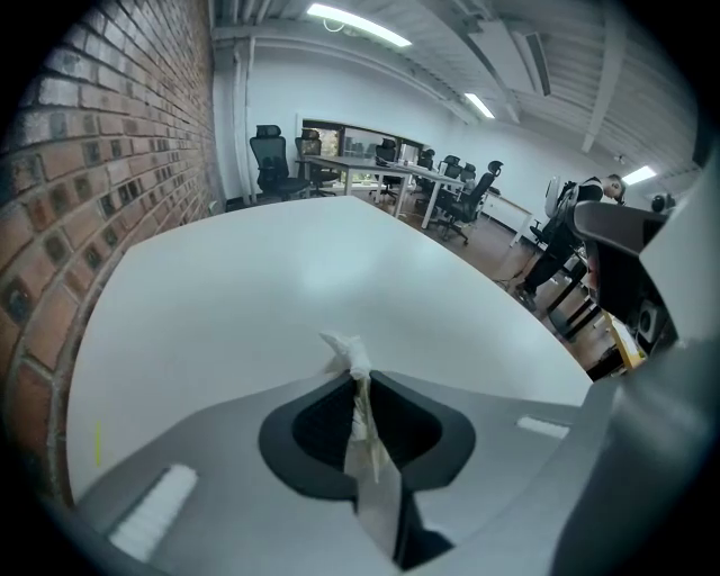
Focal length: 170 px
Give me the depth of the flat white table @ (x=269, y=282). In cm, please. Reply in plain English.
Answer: Looks like 17 cm.
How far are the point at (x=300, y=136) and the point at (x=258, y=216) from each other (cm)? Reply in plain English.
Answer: Straight line: 317 cm.
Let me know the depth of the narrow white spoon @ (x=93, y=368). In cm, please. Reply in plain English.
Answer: I can't find the narrow white spoon in this picture.
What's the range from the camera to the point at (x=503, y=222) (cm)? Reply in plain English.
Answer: 335 cm or so.
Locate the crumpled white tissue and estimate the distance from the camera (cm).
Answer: (x=345, y=352), 13 cm
